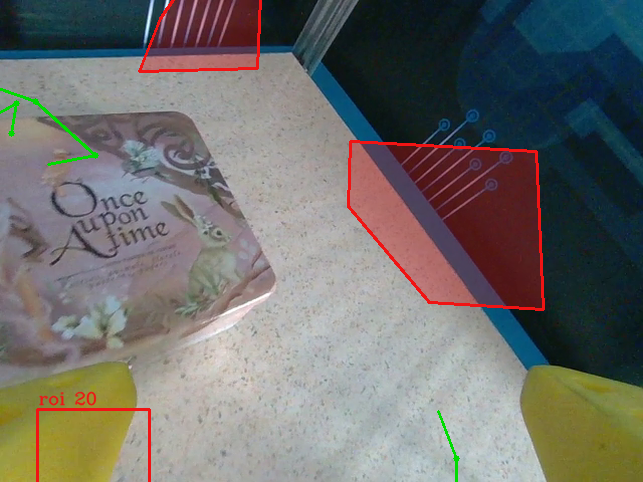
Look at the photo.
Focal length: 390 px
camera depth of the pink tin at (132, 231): 26.3 centimetres
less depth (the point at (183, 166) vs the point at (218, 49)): The point at (183, 166)
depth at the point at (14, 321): 20.7 centimetres
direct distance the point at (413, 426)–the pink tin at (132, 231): 32.8 centimetres
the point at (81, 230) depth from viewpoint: 24.7 centimetres
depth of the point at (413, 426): 40.1 centimetres
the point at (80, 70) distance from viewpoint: 40.8 centimetres
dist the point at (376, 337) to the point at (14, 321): 32.5 centimetres
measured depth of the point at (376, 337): 43.3 centimetres
